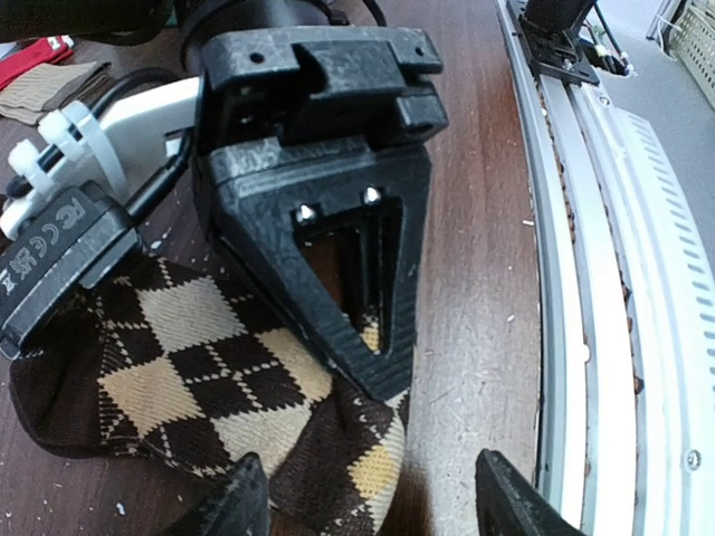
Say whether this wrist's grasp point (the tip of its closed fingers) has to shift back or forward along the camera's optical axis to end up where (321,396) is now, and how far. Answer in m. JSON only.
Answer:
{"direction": "forward", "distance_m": 0.032}

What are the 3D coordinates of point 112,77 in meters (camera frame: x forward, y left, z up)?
(0.243, 0.223, 0.175)

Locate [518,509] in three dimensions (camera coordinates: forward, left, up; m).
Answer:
(0.062, -0.031, -0.047)

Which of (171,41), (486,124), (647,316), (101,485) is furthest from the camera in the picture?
(171,41)

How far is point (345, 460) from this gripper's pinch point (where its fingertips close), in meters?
0.02

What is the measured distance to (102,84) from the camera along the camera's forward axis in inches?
9.36

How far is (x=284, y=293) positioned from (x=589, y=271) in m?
0.15

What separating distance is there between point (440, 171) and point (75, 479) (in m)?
0.23

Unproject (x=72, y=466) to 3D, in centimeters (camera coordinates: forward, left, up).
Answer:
(11.0, 12.3, -7.8)

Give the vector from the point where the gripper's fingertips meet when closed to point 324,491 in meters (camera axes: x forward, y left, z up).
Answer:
(0.014, 0.015, -0.016)

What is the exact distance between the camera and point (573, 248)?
0.18 meters

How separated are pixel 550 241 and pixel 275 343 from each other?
0.14 meters

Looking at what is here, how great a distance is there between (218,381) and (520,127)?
0.756 feet

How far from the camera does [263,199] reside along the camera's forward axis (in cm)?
9.2

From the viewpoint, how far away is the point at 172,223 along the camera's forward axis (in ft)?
0.56

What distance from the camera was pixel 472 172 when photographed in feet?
0.65

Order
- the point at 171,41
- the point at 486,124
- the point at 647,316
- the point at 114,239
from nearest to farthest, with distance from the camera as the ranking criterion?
the point at 114,239 → the point at 647,316 → the point at 486,124 → the point at 171,41

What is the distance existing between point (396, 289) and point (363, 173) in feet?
0.12

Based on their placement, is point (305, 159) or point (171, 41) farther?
point (171, 41)

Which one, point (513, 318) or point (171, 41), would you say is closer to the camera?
point (513, 318)

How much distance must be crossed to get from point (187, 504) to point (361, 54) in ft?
0.51

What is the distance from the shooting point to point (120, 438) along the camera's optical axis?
11.1cm

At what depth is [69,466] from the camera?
10.9 cm

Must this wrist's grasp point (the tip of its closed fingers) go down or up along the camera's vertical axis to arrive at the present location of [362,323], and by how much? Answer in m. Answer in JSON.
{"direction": "up", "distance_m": 0.037}

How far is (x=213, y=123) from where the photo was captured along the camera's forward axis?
3.37 inches

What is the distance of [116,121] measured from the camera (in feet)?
0.26

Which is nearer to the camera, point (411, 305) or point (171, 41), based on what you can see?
point (411, 305)
